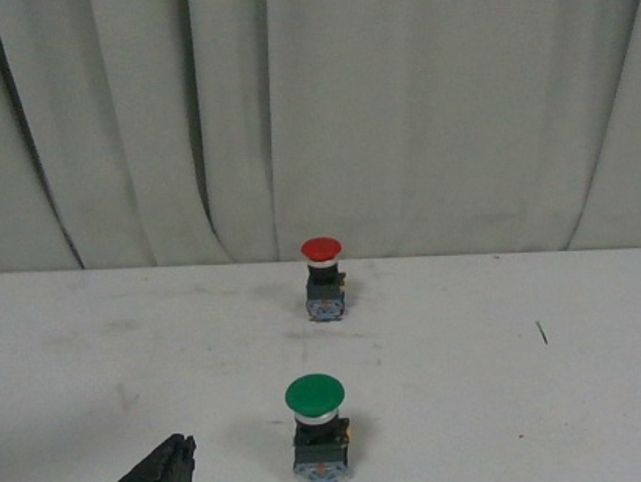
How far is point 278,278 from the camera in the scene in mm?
694

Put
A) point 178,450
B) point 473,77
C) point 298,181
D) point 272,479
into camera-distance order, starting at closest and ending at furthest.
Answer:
point 178,450, point 272,479, point 473,77, point 298,181

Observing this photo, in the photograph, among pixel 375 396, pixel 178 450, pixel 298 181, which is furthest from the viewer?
pixel 298 181

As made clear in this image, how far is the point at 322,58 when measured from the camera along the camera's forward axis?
1.931ft

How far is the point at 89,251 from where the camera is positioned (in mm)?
724

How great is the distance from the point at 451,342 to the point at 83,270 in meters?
0.44

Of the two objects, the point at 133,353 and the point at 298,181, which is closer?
the point at 133,353

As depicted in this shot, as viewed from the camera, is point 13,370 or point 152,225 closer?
point 13,370

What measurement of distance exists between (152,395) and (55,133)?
28.8cm

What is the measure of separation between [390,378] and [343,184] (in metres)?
0.23

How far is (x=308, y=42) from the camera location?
0.58m

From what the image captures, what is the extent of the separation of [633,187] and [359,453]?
432 mm

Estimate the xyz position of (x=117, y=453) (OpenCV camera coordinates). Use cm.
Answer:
(-15.3, 16.1, 46.9)

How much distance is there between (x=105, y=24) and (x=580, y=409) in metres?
0.52

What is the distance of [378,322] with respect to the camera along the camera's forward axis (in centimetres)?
60.2

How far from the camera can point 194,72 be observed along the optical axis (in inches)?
24.17

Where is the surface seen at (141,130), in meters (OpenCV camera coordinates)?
(-0.172, -0.106, 0.628)

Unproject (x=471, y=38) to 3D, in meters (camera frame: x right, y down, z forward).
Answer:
(0.140, -0.186, 0.579)

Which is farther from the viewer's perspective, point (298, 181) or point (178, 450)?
point (298, 181)

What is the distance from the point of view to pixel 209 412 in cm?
50.2

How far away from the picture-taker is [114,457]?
46.4 centimetres

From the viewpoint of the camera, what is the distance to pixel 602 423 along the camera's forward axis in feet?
1.48

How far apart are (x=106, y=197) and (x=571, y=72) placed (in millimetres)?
490
